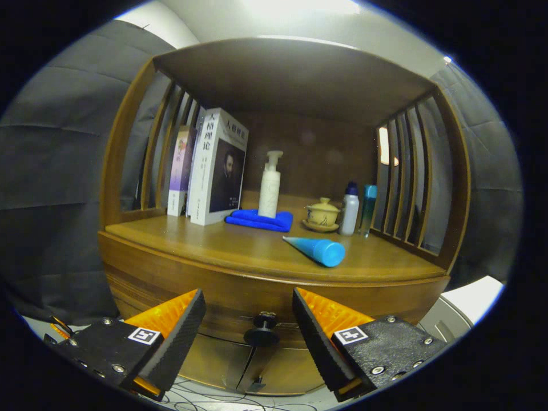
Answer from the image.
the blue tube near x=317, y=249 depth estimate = 8 in
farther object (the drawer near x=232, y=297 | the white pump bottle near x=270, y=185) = the white pump bottle
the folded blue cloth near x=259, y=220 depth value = 15 in
